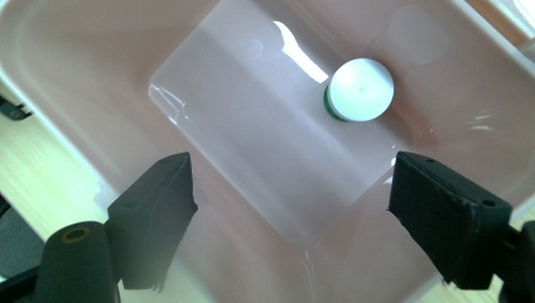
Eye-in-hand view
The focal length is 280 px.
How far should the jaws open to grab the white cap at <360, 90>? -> about 4.2 cm
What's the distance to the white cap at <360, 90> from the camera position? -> about 17.5 cm
